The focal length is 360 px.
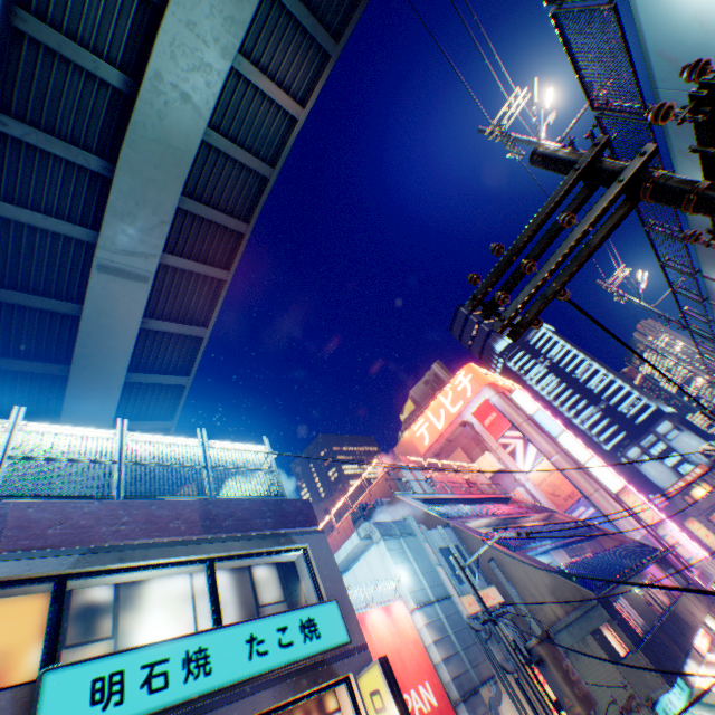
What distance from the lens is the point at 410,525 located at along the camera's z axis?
15.5 m

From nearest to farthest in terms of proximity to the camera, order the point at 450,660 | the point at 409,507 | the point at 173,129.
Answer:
the point at 450,660 → the point at 173,129 → the point at 409,507

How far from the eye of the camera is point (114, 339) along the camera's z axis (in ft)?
52.6

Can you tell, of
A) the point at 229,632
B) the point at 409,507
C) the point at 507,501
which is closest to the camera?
the point at 229,632

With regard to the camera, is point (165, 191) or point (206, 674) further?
point (165, 191)

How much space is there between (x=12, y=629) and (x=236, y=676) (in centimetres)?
384

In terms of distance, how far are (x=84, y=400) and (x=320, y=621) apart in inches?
616

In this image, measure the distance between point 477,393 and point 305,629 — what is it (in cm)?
3948

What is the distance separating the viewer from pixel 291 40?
45.3 ft

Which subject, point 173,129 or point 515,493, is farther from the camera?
point 515,493

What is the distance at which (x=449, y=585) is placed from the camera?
46.0 feet

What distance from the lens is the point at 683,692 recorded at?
48.1ft

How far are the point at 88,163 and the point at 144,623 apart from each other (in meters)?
14.9

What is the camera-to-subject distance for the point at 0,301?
14.5 m

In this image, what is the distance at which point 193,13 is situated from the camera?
36.4 feet

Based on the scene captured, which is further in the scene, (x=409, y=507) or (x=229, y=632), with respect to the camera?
(x=409, y=507)

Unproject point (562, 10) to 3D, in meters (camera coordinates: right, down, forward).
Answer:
(3.30, -5.58, 5.75)

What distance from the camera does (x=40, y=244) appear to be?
14.2 meters

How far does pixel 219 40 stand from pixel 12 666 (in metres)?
16.5

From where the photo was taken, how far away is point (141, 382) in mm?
19750

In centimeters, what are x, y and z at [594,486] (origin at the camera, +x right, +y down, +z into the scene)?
(2223, 1208, 3347)

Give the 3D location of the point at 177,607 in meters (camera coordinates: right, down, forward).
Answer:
(-3.83, 5.30, 7.58)

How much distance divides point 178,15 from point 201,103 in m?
2.22
